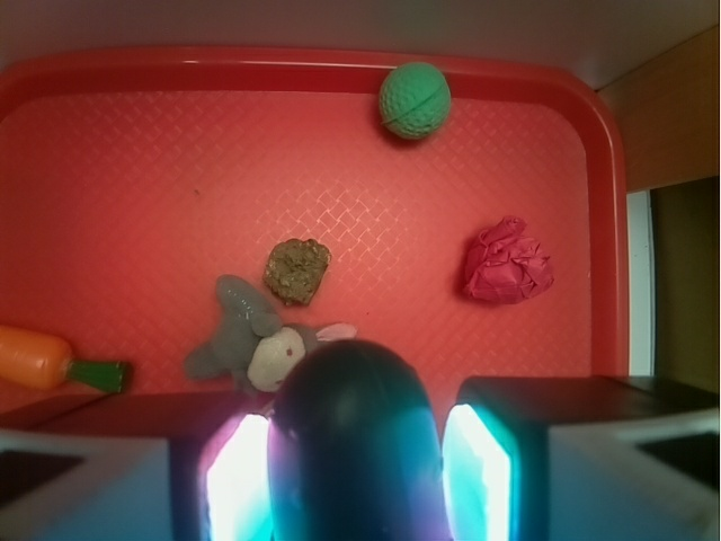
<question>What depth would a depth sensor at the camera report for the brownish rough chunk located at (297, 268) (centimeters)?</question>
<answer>It's roughly 19.0 cm from the lens.</answer>
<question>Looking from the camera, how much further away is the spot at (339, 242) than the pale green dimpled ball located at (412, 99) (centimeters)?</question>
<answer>Something like 3.0 cm.</answer>
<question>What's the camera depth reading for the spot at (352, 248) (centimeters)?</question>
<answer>Approximately 21.7 cm.</answer>
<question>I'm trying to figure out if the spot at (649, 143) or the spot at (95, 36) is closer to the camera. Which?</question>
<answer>That would be the spot at (95, 36).</answer>
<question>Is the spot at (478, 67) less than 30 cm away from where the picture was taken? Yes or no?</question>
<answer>yes</answer>
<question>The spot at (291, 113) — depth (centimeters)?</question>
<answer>It's 21.1 cm away.</answer>
